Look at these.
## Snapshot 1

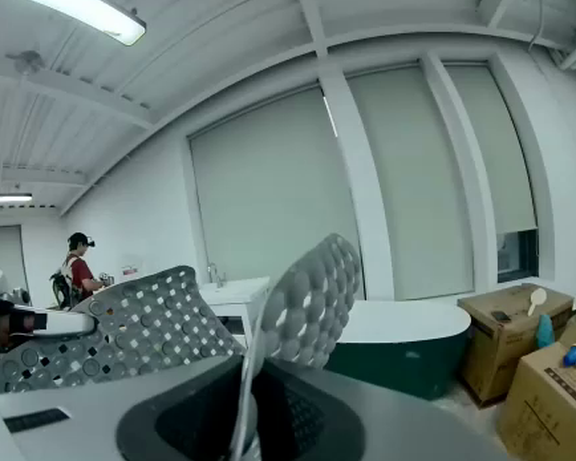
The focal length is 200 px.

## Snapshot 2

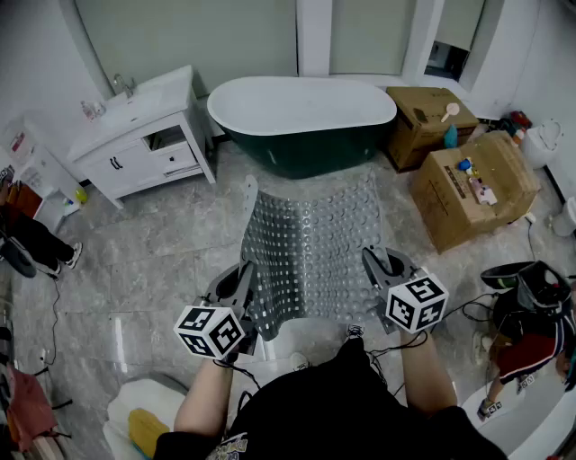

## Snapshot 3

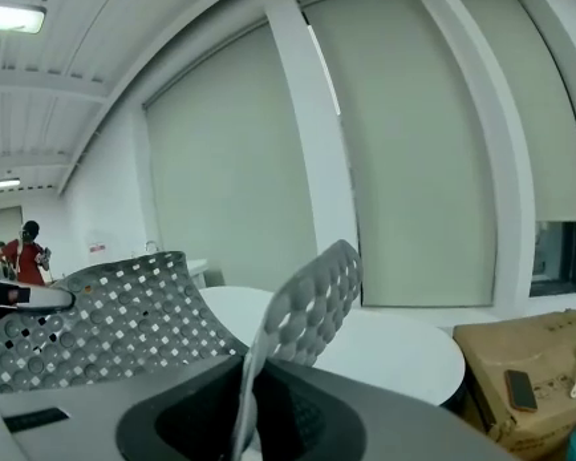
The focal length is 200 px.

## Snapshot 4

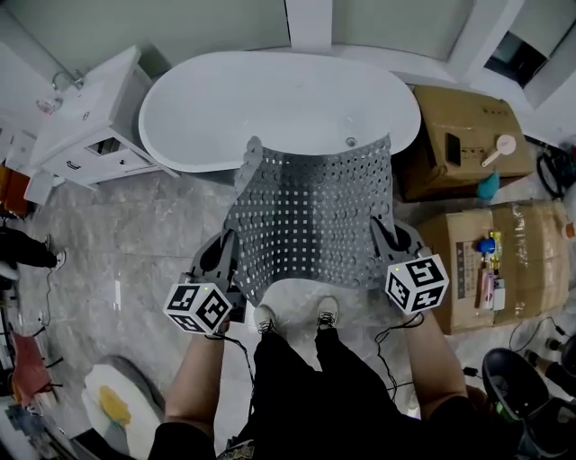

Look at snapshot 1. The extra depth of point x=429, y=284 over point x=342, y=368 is 2 ft.
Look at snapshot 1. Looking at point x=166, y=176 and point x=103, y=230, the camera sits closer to point x=166, y=176.
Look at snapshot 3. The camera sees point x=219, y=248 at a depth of 5 ft.
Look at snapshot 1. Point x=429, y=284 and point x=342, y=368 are 4 ft apart.
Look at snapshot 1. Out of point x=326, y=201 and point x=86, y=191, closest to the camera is point x=326, y=201.
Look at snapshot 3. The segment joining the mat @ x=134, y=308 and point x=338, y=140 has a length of 3 ft.
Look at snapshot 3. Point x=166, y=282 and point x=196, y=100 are 6 ft apart.
